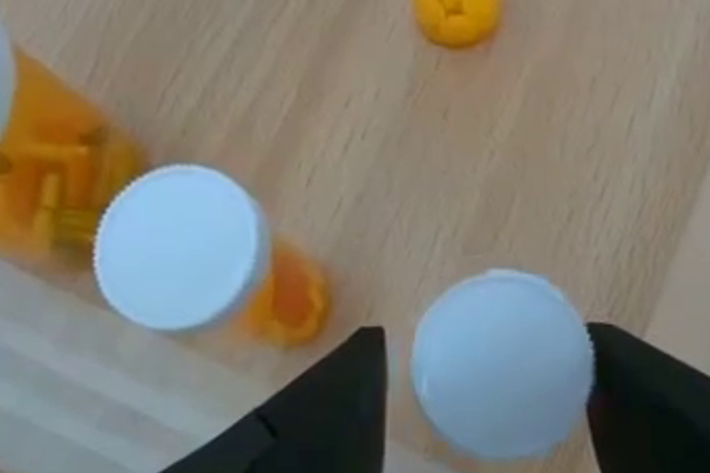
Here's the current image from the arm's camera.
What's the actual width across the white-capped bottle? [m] 0.024 metres.
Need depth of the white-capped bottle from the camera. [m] 0.088 metres.
